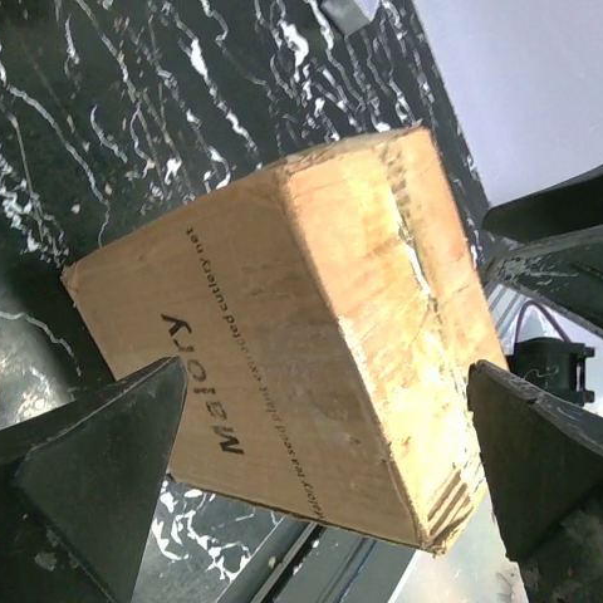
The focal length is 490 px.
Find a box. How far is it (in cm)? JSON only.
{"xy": [312, 289], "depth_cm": 17.0}
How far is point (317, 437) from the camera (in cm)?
20.5
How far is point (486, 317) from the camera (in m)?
0.24
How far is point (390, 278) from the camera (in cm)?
19.1
